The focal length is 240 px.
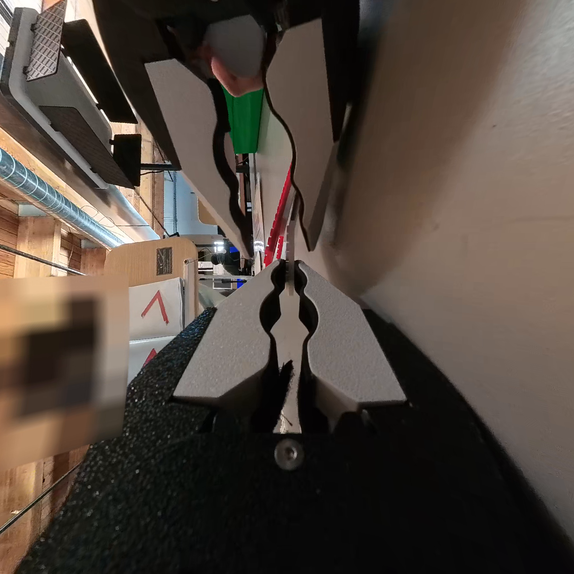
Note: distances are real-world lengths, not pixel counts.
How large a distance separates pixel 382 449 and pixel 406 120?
9.9cm

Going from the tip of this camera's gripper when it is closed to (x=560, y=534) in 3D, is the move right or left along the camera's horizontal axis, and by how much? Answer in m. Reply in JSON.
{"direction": "right", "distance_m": 0.053}

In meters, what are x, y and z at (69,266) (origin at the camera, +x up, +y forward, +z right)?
(0.326, 3.832, -3.466)

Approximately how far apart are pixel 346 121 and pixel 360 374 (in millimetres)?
125

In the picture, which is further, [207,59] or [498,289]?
[207,59]

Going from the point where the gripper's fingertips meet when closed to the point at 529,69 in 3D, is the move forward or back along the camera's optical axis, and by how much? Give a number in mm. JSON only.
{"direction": "back", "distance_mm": 104}

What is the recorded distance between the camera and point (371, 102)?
10.2 cm

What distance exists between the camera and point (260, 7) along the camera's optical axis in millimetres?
87

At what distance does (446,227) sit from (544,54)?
0.118ft

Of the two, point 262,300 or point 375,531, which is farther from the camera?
point 262,300

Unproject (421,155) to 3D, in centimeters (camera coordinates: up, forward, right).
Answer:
(4.2, 7.7, 4.3)

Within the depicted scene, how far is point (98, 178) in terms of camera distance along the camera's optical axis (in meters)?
0.622

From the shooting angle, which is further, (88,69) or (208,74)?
(88,69)

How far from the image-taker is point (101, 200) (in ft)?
12.164

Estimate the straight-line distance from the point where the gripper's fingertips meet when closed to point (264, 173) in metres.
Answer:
0.347

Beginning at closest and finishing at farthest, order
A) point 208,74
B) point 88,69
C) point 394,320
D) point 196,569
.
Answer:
point 196,569 < point 394,320 < point 208,74 < point 88,69

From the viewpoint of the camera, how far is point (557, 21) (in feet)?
0.145

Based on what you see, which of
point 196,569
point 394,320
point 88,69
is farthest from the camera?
point 88,69

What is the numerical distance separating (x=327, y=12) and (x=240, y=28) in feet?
0.127

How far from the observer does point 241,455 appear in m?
0.049

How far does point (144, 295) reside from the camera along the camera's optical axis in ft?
1.825

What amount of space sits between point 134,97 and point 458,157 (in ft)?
0.413

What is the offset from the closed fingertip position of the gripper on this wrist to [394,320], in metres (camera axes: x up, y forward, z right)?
(-0.028, -0.058, 0.041)

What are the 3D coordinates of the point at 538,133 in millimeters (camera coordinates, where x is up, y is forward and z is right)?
(30, 47, 50)

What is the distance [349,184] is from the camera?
123 mm

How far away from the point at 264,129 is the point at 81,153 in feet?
1.480

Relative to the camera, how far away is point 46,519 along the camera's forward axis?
3181mm
